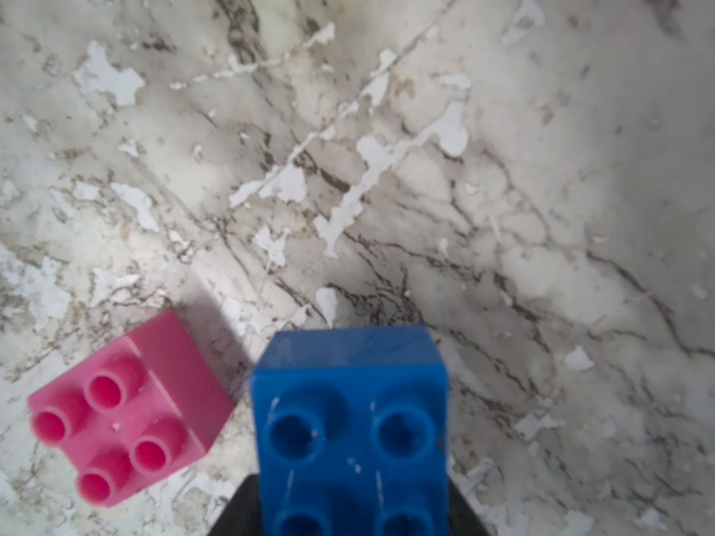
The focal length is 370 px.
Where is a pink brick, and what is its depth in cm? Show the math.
Position in the image: (135, 414)
Opposite edges: (93, 354), (169, 475)
Apparent size = sqrt((169 - 93)^2 + (475 - 354)^2) = 143 px
True size ≈ 3.0 cm
Distance from the camera = focal length * true size / apparent size = 370 * 3.0 / 143 = 7.8 cm
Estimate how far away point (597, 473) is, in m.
0.10
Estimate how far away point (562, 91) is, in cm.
8.4
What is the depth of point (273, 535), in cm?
6.8
